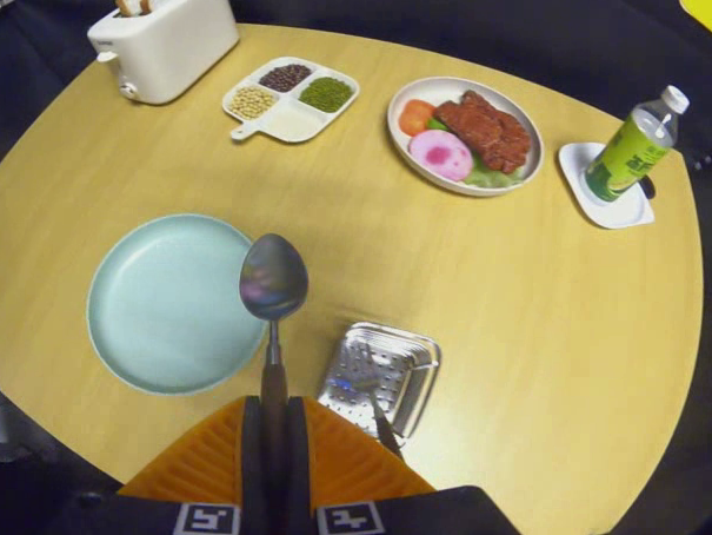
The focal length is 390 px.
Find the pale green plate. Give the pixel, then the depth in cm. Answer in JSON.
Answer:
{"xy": [159, 305], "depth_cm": 36.4}

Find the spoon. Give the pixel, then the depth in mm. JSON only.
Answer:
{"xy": [273, 283], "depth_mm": 174}

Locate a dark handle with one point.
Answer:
(385,425)

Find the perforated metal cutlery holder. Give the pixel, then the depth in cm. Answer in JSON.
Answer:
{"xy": [383, 374], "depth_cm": 32.3}

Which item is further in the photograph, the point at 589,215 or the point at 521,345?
the point at 589,215

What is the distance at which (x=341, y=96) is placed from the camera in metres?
0.476

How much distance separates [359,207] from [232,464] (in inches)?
14.21

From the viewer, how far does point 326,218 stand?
41.6 centimetres

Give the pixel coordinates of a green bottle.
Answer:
(634, 147)

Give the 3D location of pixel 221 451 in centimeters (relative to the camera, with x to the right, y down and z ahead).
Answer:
(-3.6, 6.3, 9.6)

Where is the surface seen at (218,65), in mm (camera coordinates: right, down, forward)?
(-213, -388, 529)

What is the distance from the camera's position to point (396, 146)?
45.8cm

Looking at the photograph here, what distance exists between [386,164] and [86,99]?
1.803ft

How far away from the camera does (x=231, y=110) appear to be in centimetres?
46.6

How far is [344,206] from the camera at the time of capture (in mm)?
422

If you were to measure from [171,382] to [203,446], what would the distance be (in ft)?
0.909

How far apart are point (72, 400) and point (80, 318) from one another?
0.111 metres

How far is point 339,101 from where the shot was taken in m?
0.470

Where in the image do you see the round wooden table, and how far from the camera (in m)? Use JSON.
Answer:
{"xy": [551, 331], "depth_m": 0.369}

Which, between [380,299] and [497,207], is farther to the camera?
[497,207]

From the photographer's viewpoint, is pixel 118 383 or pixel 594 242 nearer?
pixel 118 383

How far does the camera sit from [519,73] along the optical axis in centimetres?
55.8

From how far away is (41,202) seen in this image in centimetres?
41.3
